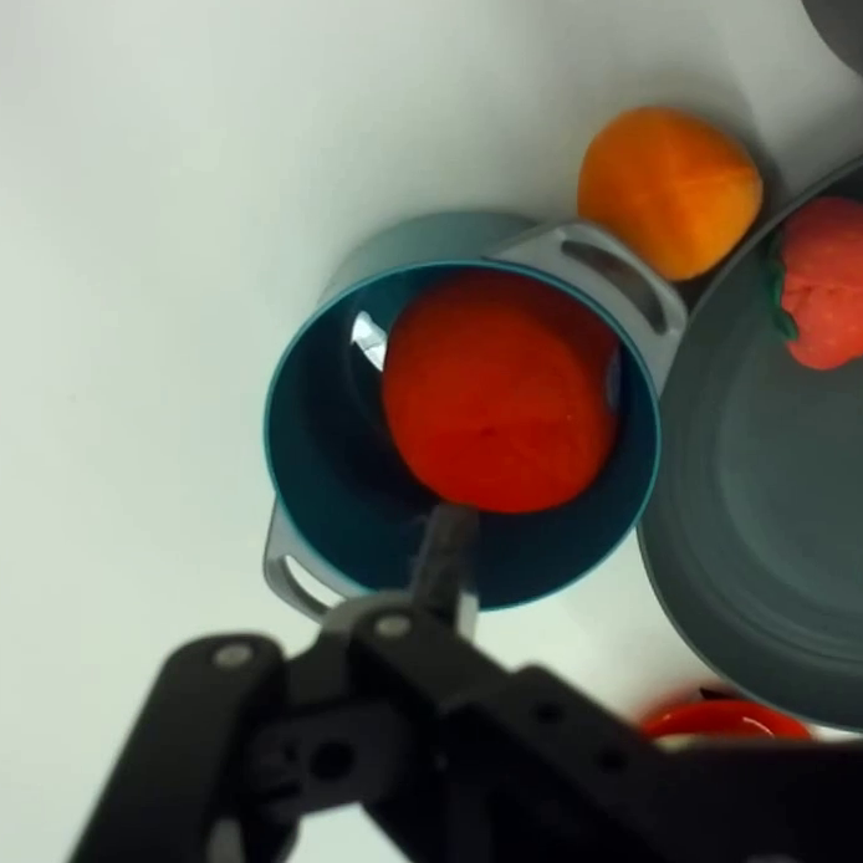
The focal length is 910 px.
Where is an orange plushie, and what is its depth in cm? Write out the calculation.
Pixel: (668, 183)
Edges: (598, 134), (740, 239)
Size in pixels = sqrt((740 - 598)^2 + (239 - 134)^2) = 177 px
True size: about 5.5 cm
Distance from the camera = focal length * true size / size in pixels = 910 * 5.5 / 177 = 28.3 cm
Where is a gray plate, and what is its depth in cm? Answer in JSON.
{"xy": [833, 469], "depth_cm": 35.7}
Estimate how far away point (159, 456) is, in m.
0.348
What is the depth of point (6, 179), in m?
0.301
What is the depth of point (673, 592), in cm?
34.8
